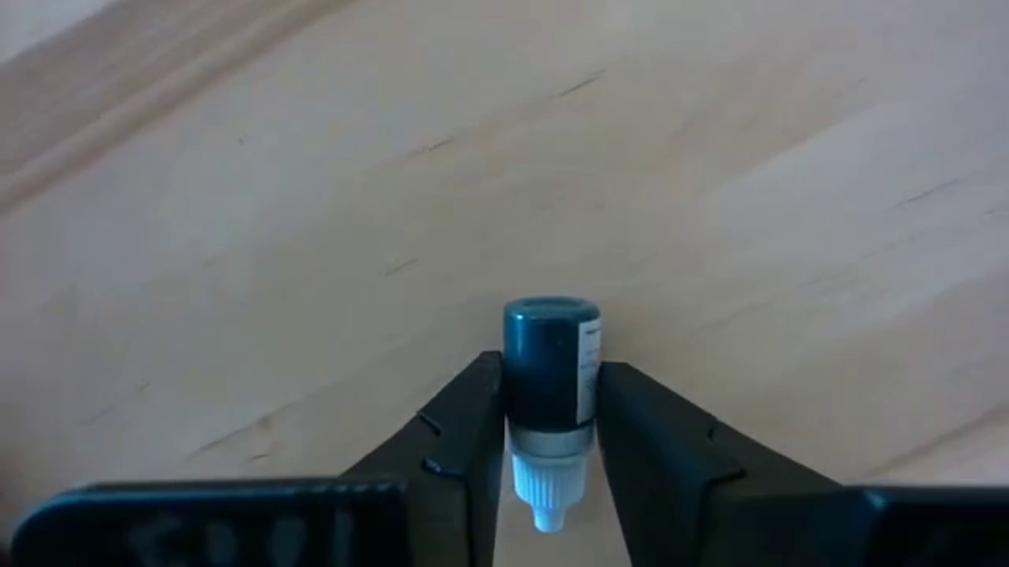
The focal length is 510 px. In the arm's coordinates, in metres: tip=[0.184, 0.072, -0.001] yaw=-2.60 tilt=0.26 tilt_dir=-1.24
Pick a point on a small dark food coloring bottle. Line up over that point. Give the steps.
Small dark food coloring bottle: at (551, 355)
Spot straight below the gripper: (555, 379)
Offset right in the picture ≈ -0.003 m
Offset up in the picture ≈ 0.007 m
Picture right, in the arm's axes = (cos(yaw), sin(yaw)) = (cos(-2.60), sin(-2.60)) = (-0.857, -0.516)
Picture up, in the arm's axes = (-sin(yaw), cos(yaw)) = (0.516, -0.857)
Move = offset right × picture right + offset up × picture up = -0.003 × (-0.857, -0.516) + 0.007 × (0.516, -0.857) = (0.006, -0.004) m
New position = tip + move = (0.184, 0.072) + (0.006, -0.004) = (0.190, 0.068) m
Distance to move = √(0.006² + (-0.004)²) = 0.007 m
Lined up to begin with (within 0.02 m)? 0.007 < 0.02, so yes
